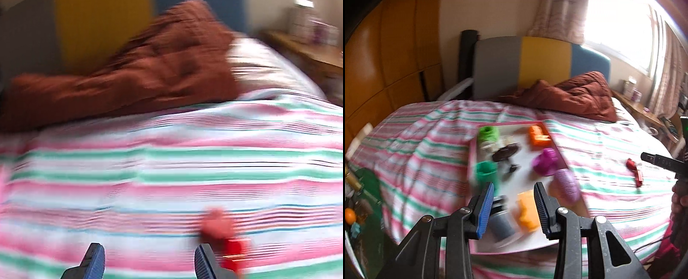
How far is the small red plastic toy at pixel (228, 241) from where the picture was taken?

About 198 mm.

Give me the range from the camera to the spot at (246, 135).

About 343 mm.

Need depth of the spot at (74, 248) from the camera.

About 202 mm.

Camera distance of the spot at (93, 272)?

About 82 mm.

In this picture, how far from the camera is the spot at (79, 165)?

About 306 mm.

